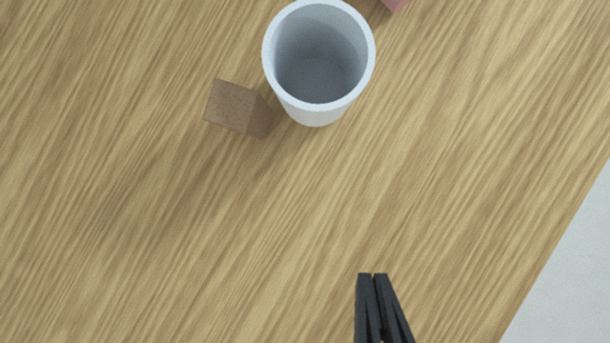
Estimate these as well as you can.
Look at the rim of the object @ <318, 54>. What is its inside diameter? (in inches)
1.9
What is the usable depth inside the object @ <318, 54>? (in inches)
3.6
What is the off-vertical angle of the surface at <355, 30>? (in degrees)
1
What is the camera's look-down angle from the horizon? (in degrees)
88
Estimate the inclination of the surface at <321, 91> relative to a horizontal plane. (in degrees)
0
